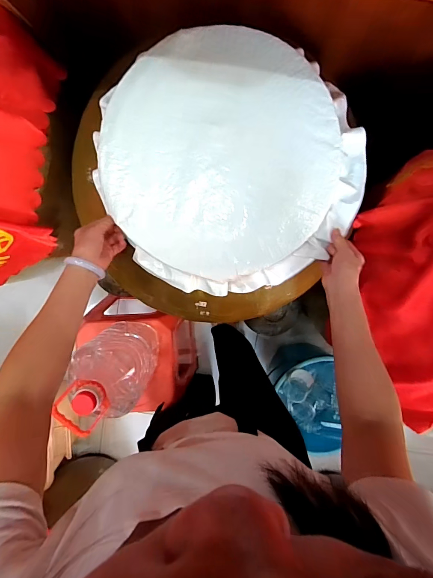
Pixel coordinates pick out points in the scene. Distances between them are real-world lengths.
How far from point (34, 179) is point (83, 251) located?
0.214 m

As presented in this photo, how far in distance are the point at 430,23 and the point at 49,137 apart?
74.2cm

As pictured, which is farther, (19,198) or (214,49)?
(19,198)

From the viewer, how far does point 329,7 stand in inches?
24.82

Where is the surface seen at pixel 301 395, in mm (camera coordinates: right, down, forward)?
(283, 354, 1063)

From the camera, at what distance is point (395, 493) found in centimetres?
27.3

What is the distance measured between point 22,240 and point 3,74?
0.923 ft

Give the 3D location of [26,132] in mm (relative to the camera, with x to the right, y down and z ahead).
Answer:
(-339, -279, 570)

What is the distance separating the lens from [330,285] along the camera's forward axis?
0.515 m

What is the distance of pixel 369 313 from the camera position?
65.0 centimetres

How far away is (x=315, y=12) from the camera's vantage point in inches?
25.31

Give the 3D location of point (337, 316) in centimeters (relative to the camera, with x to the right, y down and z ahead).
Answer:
(18.5, 4.2, 48.8)

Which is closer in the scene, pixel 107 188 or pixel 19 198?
pixel 107 188

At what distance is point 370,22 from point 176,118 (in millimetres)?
470

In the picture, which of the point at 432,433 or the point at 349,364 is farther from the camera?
the point at 432,433

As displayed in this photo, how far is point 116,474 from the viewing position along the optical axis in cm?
30.5

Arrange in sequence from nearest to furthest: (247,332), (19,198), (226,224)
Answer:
(226,224) < (19,198) < (247,332)

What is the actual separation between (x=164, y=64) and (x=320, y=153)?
0.879ft

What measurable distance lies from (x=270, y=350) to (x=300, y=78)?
1.017 meters

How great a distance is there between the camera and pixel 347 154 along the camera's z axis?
1.802 ft

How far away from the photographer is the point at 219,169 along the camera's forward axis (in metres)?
0.494

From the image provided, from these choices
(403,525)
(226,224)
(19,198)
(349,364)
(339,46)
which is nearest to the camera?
(403,525)

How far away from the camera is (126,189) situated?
1.629 feet
